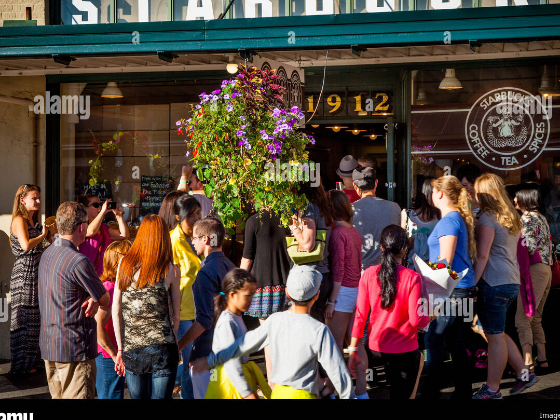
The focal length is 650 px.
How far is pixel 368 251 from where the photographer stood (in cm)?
626

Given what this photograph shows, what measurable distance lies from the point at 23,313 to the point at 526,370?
17.6 feet

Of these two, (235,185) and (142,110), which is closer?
(235,185)

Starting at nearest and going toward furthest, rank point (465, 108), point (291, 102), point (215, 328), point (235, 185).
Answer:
point (215, 328), point (235, 185), point (291, 102), point (465, 108)

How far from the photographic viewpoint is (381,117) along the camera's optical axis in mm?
8019

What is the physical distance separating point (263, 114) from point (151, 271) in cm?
158

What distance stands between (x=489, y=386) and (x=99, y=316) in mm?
3419

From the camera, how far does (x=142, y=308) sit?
453 cm

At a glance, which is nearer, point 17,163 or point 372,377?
point 372,377

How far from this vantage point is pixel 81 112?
8707 mm

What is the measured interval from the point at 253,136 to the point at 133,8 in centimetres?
407

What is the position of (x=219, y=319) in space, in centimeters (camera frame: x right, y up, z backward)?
(-39, -70, -415)

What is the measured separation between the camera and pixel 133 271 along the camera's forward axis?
4.56m

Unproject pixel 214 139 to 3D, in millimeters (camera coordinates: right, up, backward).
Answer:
(-525, 558, -5157)

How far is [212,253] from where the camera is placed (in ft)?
15.9

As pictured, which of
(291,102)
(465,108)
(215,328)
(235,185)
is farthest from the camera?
(465,108)

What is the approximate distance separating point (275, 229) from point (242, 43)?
197 cm

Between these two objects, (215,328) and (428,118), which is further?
(428,118)

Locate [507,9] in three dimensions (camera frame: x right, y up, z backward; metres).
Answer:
(2.08, 1.84, -5.85)

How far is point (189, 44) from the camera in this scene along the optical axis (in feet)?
21.4

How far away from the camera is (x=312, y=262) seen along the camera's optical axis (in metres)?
5.62

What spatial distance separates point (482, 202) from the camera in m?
5.65

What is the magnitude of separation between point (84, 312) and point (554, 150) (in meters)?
5.51
